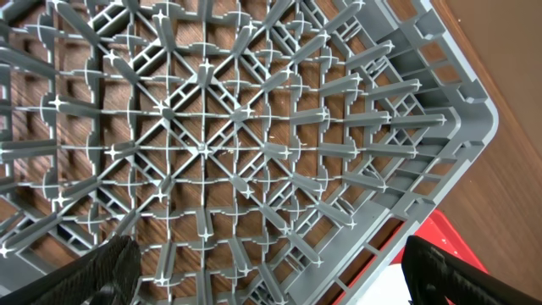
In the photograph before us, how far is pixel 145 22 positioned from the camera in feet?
0.954

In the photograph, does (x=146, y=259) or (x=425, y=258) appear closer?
(x=425, y=258)

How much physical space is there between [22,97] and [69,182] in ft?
0.318

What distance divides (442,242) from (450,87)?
0.250m

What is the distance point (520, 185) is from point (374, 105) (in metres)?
0.336

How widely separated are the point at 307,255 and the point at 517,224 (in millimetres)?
439

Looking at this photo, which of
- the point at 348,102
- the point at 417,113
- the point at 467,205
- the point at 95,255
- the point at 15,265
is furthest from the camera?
the point at 467,205

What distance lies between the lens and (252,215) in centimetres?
34.2

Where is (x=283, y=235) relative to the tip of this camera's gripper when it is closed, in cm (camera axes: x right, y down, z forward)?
(1.6, 7.0, 25.0)

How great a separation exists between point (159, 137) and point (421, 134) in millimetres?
348

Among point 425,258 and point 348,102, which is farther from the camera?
point 348,102

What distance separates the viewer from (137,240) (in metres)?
0.312

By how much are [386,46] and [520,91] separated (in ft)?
1.163

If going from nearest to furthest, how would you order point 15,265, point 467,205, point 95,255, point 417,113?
1. point 95,255
2. point 15,265
3. point 417,113
4. point 467,205

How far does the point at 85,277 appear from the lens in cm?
7.0

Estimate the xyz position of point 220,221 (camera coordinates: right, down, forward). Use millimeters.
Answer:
(-61, 82, 333)

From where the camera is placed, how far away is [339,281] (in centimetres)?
30.9

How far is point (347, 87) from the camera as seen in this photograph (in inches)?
11.75

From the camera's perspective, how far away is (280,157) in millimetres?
270

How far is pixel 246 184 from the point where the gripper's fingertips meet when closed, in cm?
17.2

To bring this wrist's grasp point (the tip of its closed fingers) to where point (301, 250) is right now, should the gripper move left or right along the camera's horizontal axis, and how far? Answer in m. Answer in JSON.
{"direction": "right", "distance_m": 0.035}

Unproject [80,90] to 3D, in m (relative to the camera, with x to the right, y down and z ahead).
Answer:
(-0.201, -0.067, 0.287)

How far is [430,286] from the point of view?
0.262 feet

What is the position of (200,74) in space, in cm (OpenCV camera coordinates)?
(-6.8, -7.5, 26.4)

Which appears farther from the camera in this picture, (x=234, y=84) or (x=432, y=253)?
(x=234, y=84)

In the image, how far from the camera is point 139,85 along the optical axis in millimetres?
292

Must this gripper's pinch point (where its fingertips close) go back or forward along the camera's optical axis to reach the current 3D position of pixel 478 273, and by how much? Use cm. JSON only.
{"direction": "back", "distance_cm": 2.9}
